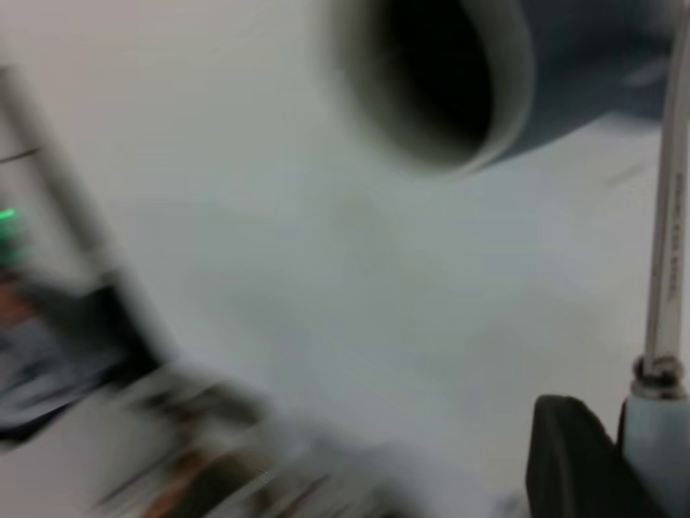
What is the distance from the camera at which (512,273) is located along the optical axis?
350 millimetres

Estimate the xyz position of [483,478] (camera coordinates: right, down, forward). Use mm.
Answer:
(102, 151, 467)

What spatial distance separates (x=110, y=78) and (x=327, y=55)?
0.856 ft

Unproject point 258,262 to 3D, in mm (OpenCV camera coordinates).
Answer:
(-66, -2, 532)

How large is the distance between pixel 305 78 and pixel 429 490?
33.4cm

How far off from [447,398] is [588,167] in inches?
8.31

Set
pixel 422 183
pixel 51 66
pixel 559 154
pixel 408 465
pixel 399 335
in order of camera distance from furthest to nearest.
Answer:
pixel 51 66 > pixel 408 465 > pixel 399 335 > pixel 422 183 > pixel 559 154

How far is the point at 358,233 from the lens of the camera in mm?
421

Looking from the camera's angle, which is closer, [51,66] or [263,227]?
[263,227]

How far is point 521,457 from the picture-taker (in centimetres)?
42.5

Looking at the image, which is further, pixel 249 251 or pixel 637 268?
pixel 249 251

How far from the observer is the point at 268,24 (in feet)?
1.256

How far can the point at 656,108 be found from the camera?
25.5 centimetres

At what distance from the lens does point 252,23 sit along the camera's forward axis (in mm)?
393

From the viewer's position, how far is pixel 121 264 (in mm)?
768

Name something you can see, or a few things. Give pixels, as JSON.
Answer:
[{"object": "blurred cup", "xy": [442, 76]}, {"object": "blue spoon", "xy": [671, 239]}]

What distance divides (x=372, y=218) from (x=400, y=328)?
8.4cm

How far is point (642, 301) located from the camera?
0.995 ft
